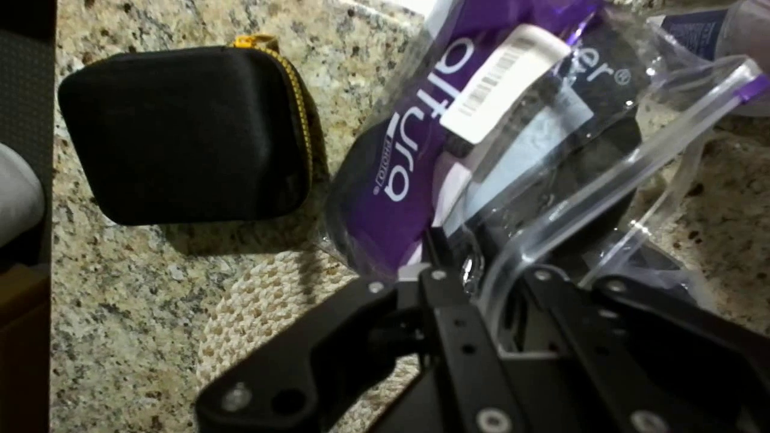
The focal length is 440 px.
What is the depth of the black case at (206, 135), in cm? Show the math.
True size ≈ 13.2 cm
Edge pixels: (74, 146), (308, 127)
Size in pixels = √((308 - 74)² + (146 - 127)²) = 235 px
Depth = focal length · true size / size in pixels = 440 · 13.2 / 235 = 24.7 cm
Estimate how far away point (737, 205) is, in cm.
25.6
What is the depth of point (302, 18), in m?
0.256
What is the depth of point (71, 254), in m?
0.345
